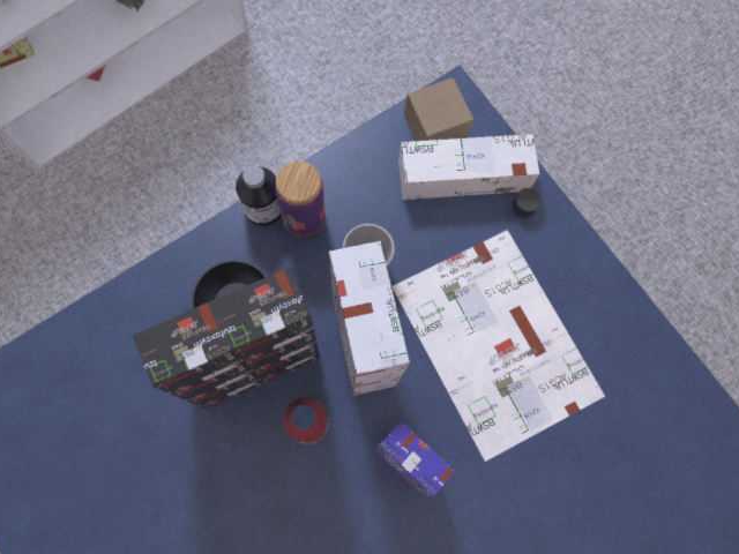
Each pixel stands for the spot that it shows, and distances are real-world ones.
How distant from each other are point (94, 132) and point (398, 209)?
1.244 m

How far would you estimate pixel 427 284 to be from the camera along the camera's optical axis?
3.559 feet

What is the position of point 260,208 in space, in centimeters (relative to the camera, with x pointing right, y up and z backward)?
(-16.2, 10.2, -102.7)

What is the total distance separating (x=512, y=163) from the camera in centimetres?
106.9

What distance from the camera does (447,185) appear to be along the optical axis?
1.078 meters

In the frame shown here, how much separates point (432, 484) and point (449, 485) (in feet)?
0.573

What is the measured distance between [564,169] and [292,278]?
1.440 meters

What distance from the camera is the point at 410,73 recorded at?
208.1 cm

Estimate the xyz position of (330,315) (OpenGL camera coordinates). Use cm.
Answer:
(-5.9, -6.0, -106.6)

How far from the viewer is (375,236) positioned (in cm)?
105.1

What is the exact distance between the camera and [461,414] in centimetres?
103.3

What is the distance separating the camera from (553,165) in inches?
79.37

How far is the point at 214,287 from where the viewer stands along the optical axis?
1.061 m

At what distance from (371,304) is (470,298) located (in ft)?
0.980

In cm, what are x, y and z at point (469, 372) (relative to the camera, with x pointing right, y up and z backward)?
(15.2, -14.5, -105.0)

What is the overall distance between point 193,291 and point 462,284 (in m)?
0.412

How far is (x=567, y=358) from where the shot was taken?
1.061 metres

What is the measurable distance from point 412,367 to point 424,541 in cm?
24.8
